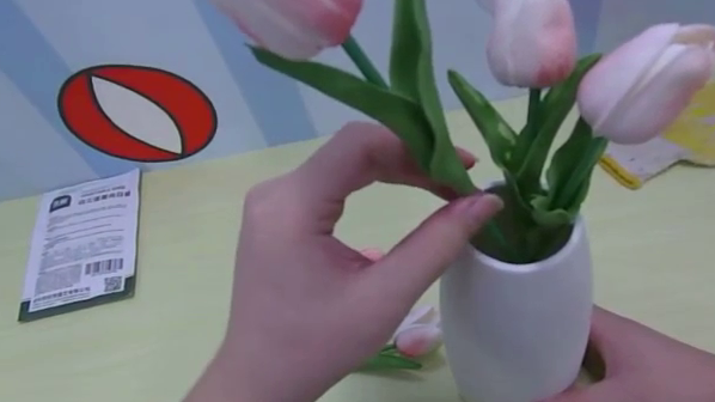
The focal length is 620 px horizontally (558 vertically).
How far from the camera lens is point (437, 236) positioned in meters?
0.236

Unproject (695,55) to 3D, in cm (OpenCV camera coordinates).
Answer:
(10.3, -4.9, 18.6)

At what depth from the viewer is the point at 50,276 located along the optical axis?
595 millimetres

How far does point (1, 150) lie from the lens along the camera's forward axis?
0.623m

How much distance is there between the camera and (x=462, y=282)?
0.281 meters

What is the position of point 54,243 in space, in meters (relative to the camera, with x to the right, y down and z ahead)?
(-0.297, 0.047, 0.618)

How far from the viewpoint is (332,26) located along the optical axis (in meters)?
0.157

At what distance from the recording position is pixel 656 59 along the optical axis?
0.188 m

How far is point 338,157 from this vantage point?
0.225 metres

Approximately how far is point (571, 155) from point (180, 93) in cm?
43.1

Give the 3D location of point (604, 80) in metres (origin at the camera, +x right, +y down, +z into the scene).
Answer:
(0.080, -0.043, 0.199)

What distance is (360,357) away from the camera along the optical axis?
24.1 cm

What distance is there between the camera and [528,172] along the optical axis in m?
0.265
